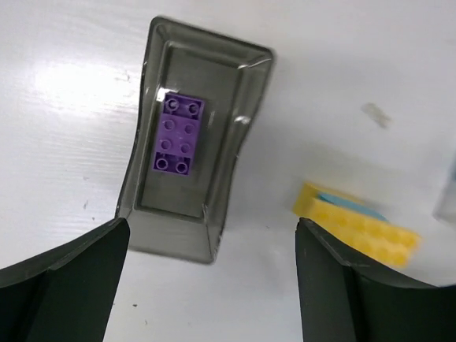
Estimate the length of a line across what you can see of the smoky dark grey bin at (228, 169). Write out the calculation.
True size: about 15.9 cm
Edges: (150, 253), (215, 33)
Size in the image = sqrt((215 - 150)^2 + (253 - 33)^2) = 229 px
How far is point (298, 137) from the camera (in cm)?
27.8
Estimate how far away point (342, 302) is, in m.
0.085
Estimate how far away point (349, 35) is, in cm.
25.3
